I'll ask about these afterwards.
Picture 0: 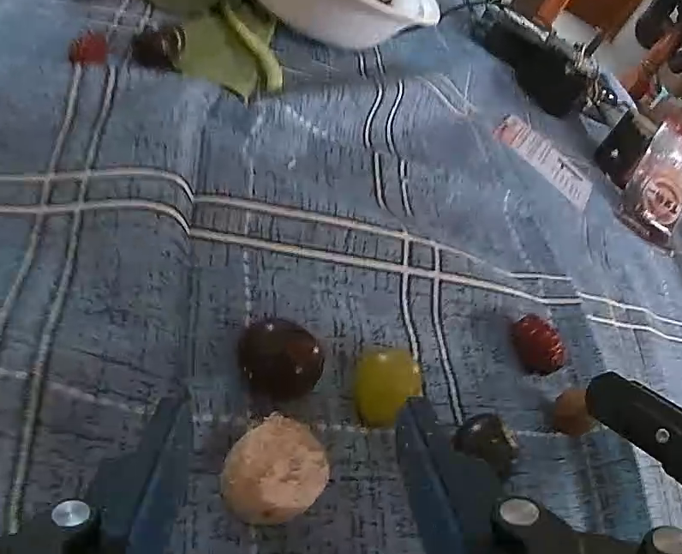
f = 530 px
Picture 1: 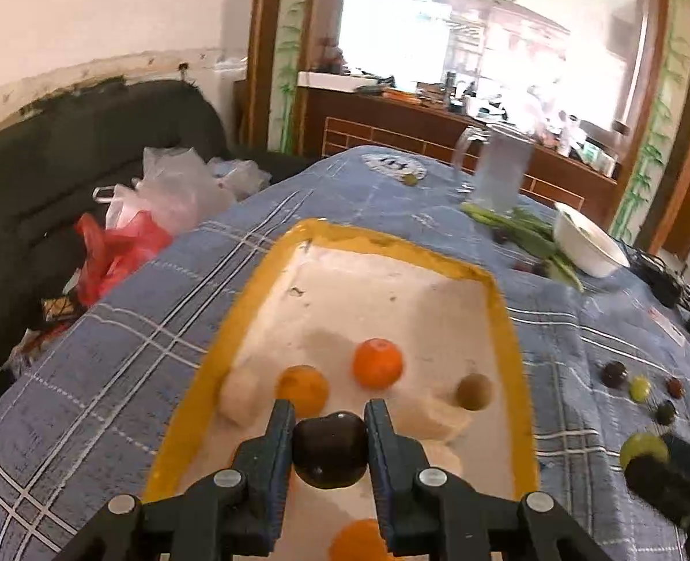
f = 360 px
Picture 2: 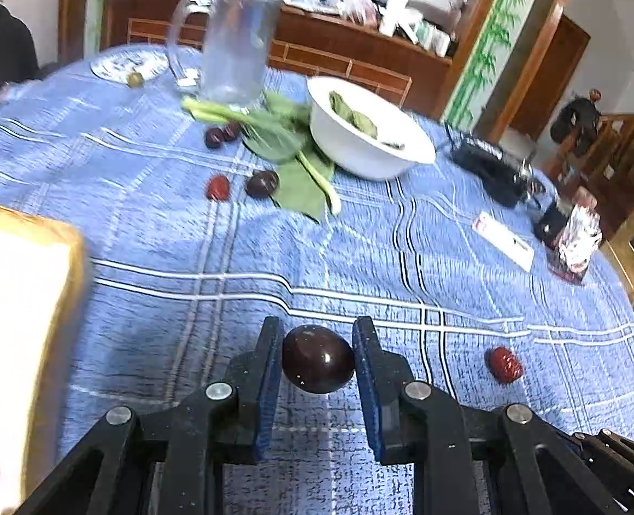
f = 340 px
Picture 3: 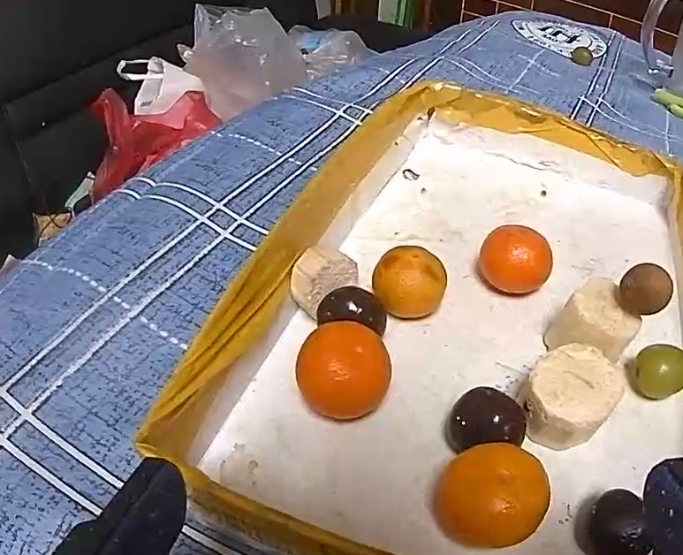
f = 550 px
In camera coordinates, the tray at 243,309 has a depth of 0.198 m.
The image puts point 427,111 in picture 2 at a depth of 0.993 m.
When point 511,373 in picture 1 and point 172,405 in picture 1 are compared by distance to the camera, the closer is point 172,405 in picture 1.
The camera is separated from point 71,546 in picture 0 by 0.064 m.
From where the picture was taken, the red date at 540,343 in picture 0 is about 0.223 m away.
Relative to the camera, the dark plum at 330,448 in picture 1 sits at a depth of 0.101 m.
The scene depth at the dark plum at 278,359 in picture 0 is 0.159 m.
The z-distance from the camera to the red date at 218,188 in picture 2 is 0.244 m.
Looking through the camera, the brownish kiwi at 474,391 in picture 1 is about 0.181 m away.
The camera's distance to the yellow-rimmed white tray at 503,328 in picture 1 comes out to 0.259 m.
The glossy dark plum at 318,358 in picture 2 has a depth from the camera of 0.103 m.
